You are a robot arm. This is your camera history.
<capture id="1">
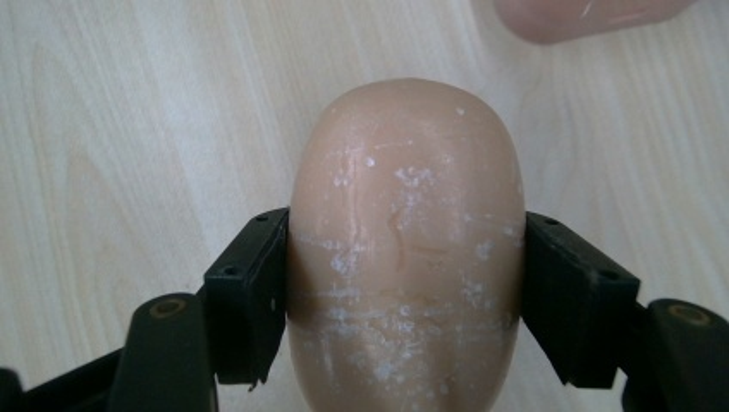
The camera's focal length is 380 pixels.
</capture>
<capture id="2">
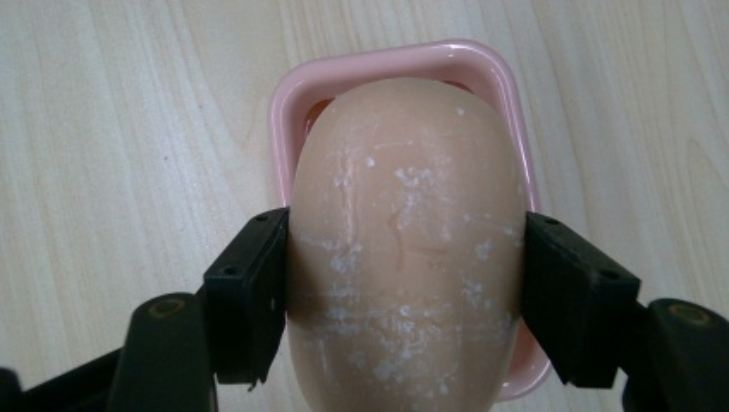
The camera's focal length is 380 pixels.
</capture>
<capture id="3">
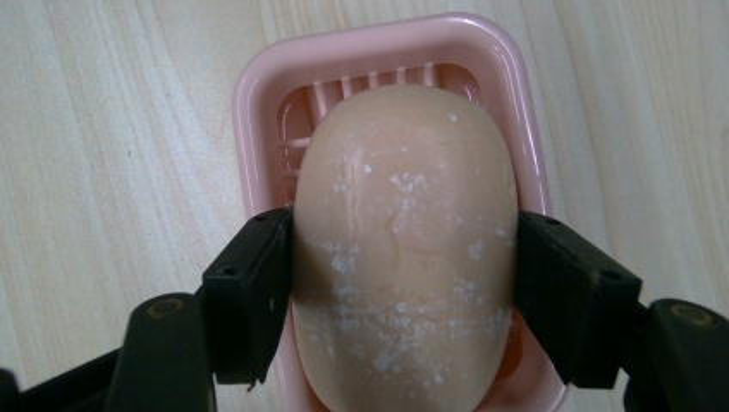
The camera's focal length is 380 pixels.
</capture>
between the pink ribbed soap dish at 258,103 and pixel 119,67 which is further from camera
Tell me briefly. I think pixel 119,67.
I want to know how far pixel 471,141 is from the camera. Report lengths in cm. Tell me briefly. Approximately 7.9 centimeters.
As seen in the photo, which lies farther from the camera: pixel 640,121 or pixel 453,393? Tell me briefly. The farther one is pixel 640,121.
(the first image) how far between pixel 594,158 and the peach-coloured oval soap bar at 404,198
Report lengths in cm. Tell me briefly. Around 12.2 centimeters.
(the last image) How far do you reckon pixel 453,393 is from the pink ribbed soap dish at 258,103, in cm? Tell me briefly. That's roughly 8.8 centimeters.
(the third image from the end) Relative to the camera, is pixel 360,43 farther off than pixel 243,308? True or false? true
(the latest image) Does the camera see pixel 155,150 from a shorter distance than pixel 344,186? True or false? false
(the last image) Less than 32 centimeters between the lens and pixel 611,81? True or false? true
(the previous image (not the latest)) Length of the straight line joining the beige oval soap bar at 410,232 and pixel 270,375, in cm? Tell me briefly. Around 11.5 centimeters.
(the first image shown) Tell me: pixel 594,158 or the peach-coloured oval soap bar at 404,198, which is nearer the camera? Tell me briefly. the peach-coloured oval soap bar at 404,198
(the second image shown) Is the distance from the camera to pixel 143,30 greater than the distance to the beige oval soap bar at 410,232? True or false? true
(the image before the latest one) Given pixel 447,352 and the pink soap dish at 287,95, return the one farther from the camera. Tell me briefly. That's the pink soap dish at 287,95.
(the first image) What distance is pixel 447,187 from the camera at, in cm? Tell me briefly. Around 6.9 centimeters.
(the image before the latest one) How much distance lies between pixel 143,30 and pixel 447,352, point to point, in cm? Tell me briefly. Around 17.3 centimeters.
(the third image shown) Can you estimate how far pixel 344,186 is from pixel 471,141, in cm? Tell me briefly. It's about 2.8 centimeters.
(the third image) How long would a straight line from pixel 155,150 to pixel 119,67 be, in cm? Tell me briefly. They're about 3.4 centimeters apart.
